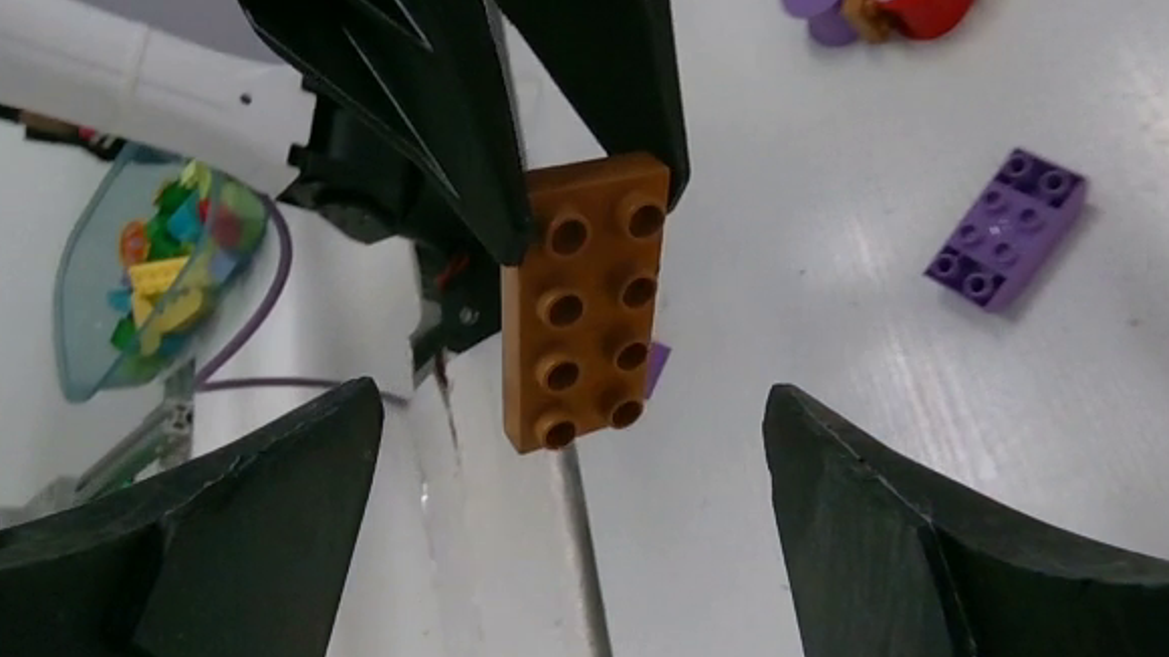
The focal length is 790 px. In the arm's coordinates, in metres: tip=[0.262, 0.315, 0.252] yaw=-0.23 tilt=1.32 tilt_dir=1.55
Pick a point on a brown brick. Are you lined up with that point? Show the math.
Brown brick: pixel (583, 305)
Spot straight below the gripper: (635, 414)
Gap right in the image: about 0.004 m
Gap up in the image: about 0.017 m
Image right, in the arm's axes = (cos(yaw), sin(yaw)) = (cos(-0.23), sin(-0.23)) = (0.974, -0.228)
Image up, in the arm's axes = (-sin(yaw), cos(yaw)) = (0.228, 0.974)
Move = gap right * image right + gap up * image up = 0.004 * (0.974, -0.228) + 0.017 * (0.228, 0.974) = (0.008, 0.016) m
New position = tip + move = (0.262, 0.315) + (0.008, 0.016) = (0.270, 0.331) m
Distance to move = sqrt(0.008^2 + 0.016^2) = 0.018 m
Lined up (within 0.02 m)? 0.018 < 0.02, so yes
